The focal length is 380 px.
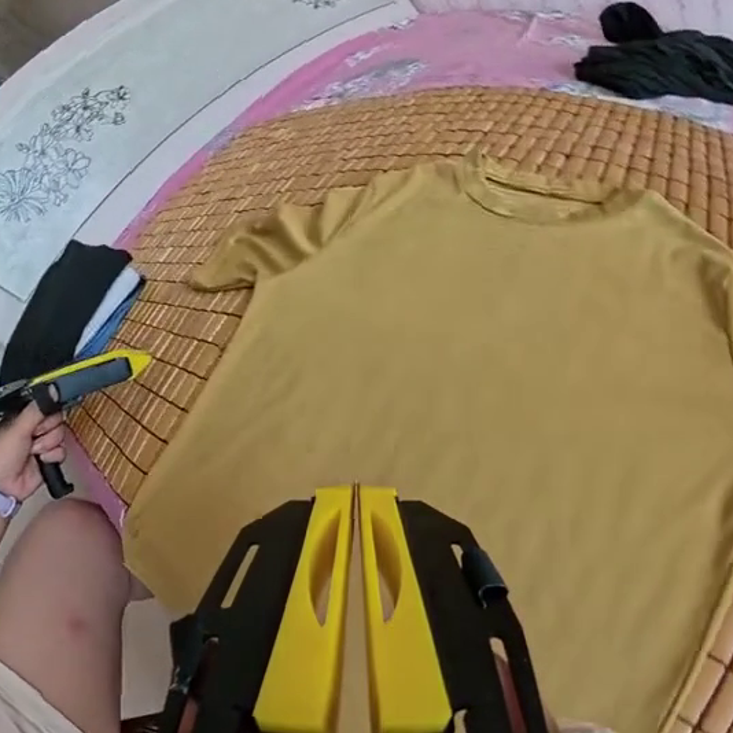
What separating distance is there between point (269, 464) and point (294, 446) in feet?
0.086

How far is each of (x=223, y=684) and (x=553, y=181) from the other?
0.505 meters

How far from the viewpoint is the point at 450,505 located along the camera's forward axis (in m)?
0.237

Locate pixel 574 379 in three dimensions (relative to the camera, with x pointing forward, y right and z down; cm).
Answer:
(26.1, 15.0, 0.2)

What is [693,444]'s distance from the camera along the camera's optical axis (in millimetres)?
205

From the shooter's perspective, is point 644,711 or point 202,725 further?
point 644,711

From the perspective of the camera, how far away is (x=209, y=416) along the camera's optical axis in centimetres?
36.6

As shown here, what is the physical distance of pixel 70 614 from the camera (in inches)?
11.19

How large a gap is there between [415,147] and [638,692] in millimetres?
651

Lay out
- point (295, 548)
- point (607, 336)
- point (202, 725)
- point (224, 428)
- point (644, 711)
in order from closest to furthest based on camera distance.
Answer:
point (202, 725)
point (295, 548)
point (644, 711)
point (607, 336)
point (224, 428)

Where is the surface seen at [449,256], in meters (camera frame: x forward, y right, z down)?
(0.376, 0.080, -0.110)

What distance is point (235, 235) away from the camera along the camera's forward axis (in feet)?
1.921

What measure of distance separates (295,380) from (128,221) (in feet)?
2.845

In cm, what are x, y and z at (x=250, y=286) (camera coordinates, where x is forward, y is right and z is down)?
(47.0, -14.0, -10.3)

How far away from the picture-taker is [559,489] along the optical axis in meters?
0.220

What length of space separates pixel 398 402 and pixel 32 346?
2.158 feet

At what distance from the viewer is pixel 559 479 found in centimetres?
22.3

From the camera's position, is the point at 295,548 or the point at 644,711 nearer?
the point at 295,548

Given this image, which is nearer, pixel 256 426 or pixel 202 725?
pixel 202 725

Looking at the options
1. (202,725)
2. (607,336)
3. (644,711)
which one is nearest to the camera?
(202,725)

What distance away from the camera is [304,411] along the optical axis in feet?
1.067

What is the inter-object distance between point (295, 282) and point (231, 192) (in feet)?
1.338

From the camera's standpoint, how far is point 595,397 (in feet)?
0.815
